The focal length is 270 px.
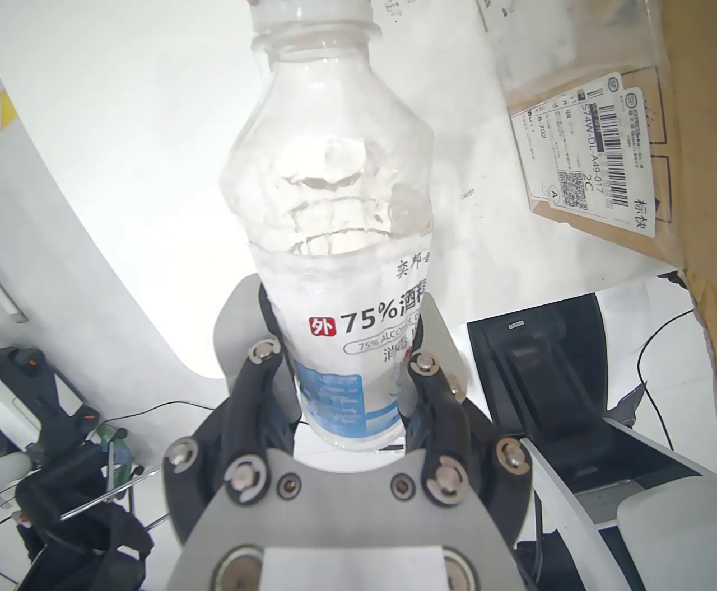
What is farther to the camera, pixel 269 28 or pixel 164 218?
pixel 164 218

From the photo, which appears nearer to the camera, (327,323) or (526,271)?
(327,323)

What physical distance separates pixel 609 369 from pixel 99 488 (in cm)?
213.6

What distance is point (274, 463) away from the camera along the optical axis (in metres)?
0.06

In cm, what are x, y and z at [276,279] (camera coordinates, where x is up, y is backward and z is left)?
(0.5, -7.5, 2.0)

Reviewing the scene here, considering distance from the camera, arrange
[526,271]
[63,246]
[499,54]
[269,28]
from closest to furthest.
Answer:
[269,28]
[499,54]
[526,271]
[63,246]

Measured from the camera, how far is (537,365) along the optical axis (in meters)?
0.70

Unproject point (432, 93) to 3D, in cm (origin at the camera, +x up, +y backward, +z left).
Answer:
(17.7, -22.3, -7.2)

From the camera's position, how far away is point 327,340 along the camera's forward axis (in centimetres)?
8.3

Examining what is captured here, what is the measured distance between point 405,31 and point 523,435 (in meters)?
0.89

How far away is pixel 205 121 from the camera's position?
0.815 ft

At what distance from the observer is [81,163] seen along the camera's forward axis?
273mm

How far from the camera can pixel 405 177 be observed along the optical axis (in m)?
0.07

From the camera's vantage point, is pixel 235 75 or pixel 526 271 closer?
pixel 235 75

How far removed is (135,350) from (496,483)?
159.8 cm

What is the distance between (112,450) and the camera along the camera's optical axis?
4.455 ft

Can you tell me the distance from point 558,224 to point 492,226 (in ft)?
0.22

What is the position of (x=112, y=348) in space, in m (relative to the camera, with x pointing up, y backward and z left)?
(-0.246, -1.252, 1.157)

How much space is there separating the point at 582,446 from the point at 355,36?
0.85 metres

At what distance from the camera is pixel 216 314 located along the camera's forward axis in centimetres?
35.2

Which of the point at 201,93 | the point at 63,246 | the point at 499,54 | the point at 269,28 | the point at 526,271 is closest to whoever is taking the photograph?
the point at 269,28

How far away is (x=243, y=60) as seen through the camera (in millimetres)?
223

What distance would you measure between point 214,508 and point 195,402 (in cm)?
156.1
